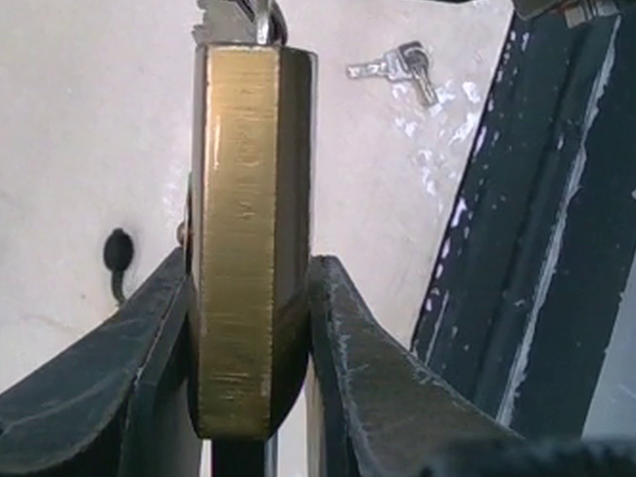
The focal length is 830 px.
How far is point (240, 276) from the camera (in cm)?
9.3
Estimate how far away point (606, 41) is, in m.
0.513
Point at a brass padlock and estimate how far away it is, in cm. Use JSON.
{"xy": [251, 79], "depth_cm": 9.3}
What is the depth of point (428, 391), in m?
0.083
